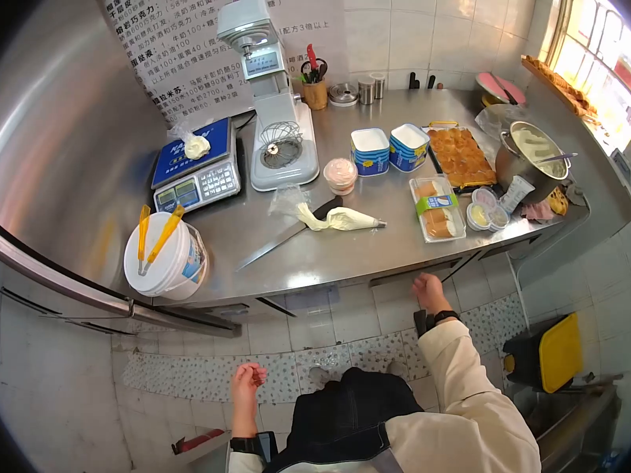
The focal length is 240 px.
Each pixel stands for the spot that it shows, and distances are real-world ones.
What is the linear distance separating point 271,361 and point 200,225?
882 mm

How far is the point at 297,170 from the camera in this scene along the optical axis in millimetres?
722

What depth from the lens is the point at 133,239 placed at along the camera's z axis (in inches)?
21.61

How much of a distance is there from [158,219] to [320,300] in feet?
3.16

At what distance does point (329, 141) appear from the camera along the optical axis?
100.7 centimetres

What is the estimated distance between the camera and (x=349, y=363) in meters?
1.15

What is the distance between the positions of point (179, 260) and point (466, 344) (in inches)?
25.30

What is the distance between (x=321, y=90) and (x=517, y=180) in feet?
2.50

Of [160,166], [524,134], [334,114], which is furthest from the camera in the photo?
[334,114]

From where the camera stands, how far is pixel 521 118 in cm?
60.4

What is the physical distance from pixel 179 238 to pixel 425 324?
0.61 m

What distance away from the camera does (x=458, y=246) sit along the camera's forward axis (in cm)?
59.3

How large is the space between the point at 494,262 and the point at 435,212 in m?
1.07

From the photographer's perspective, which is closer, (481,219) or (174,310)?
(481,219)

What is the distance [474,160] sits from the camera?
0.67 metres

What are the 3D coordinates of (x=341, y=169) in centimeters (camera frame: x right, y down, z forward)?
(6.9, -17.9, 62.6)

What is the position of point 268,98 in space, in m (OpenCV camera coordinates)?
(-0.159, -0.457, 0.701)

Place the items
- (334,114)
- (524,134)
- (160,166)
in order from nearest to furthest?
(524,134), (160,166), (334,114)

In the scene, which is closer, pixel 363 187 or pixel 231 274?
pixel 231 274

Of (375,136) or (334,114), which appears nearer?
(375,136)

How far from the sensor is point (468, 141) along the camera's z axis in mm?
706

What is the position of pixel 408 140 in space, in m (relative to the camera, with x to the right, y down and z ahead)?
(0.270, -0.283, 0.631)

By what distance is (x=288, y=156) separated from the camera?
722 mm
